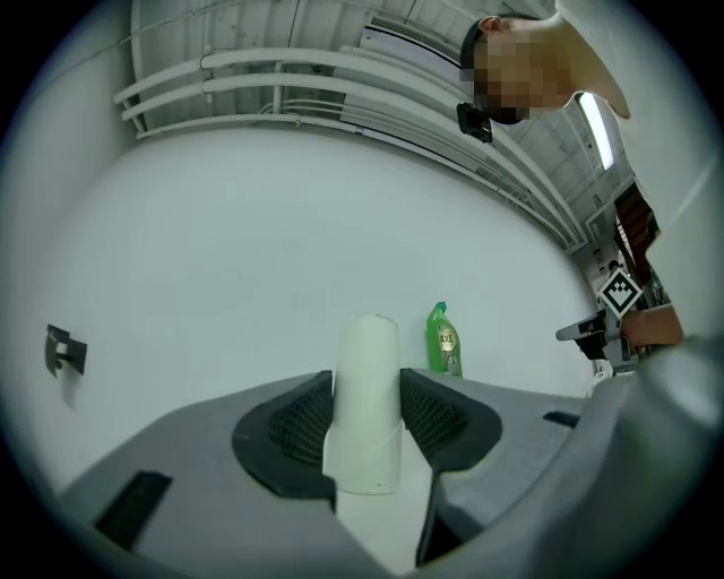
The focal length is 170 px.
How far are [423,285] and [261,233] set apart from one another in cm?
53.3

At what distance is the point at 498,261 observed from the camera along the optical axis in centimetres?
76.0

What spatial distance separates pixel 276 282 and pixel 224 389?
281 millimetres

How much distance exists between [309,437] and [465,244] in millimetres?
869

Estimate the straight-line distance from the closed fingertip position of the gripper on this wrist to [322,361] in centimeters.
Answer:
29.4

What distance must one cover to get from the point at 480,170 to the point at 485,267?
49.73 inches

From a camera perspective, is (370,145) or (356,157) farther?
(370,145)

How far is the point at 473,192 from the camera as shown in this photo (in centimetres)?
113.2

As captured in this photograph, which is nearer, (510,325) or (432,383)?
(432,383)

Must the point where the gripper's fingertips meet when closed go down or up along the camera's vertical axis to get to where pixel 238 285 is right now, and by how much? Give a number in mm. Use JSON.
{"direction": "up", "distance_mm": 57}

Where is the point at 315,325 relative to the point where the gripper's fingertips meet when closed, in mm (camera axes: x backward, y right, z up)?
(-282, -125, -38)

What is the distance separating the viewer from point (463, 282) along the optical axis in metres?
0.60

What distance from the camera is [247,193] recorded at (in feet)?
1.69

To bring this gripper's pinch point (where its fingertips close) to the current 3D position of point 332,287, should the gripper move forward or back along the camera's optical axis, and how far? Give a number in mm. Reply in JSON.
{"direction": "forward", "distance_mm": 336}

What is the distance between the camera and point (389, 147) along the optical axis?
1.07 meters

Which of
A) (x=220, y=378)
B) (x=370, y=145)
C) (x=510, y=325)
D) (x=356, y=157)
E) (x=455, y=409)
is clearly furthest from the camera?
(x=370, y=145)

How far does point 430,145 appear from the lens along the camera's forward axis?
1.07m

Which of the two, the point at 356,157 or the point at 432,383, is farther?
the point at 356,157

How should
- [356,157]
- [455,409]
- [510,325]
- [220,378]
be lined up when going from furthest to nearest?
[356,157]
[510,325]
[220,378]
[455,409]

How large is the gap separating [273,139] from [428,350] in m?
1.31

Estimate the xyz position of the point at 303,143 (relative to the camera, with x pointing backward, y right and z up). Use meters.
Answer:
(-0.791, -0.354, 0.845)

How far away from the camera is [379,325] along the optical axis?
0.12 m

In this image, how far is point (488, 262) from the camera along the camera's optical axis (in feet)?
2.36

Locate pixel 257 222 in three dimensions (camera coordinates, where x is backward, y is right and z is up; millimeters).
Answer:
(-471, -340, 207)

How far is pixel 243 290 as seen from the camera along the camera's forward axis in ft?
1.23

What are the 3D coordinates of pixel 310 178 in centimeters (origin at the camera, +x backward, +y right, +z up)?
(-63.8, -22.9, 46.6)

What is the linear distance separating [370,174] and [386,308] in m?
0.70
